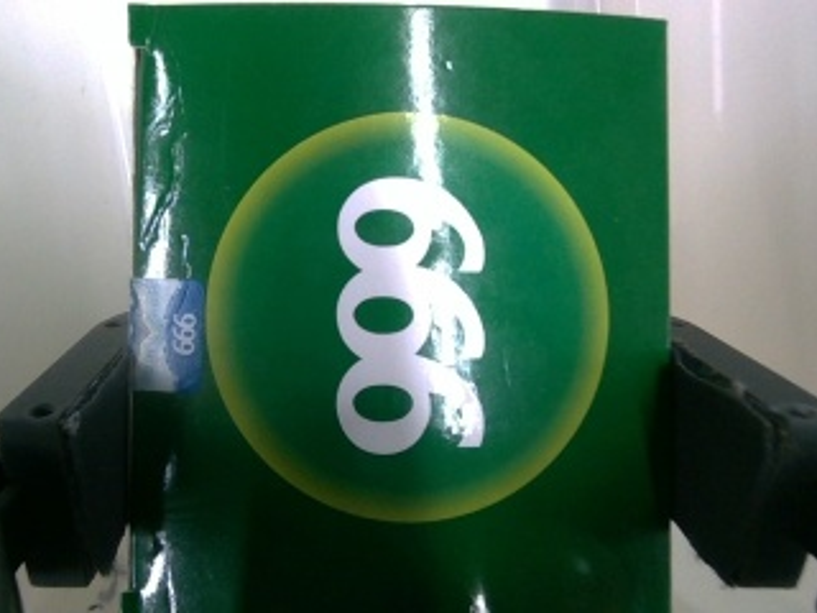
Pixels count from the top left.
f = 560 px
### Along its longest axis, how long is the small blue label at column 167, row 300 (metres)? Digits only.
0.015

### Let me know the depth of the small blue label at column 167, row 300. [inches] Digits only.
3.0

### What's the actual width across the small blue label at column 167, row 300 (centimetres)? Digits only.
1.0

